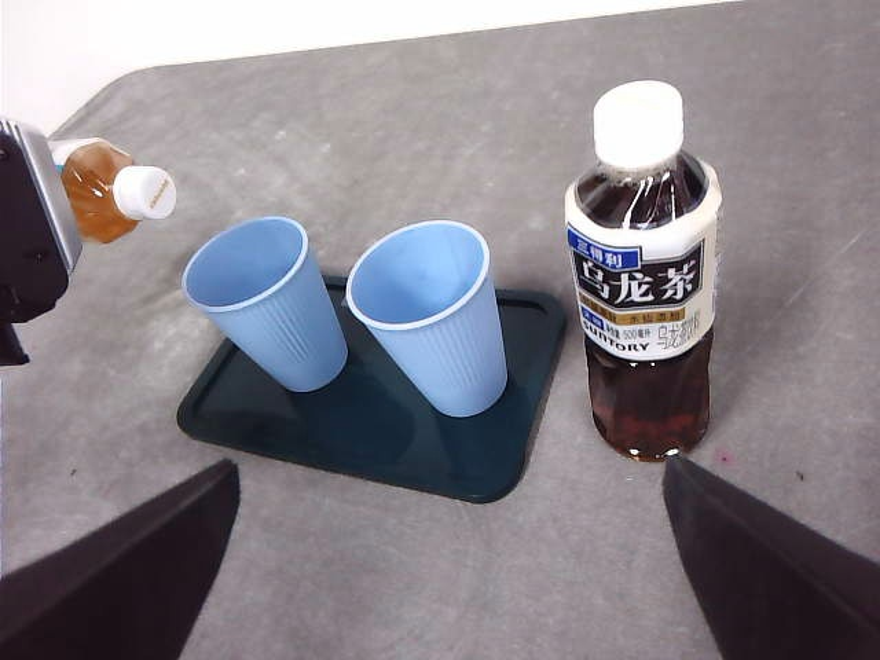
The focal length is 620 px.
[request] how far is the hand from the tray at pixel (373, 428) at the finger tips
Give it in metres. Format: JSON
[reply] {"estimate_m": 0.298}
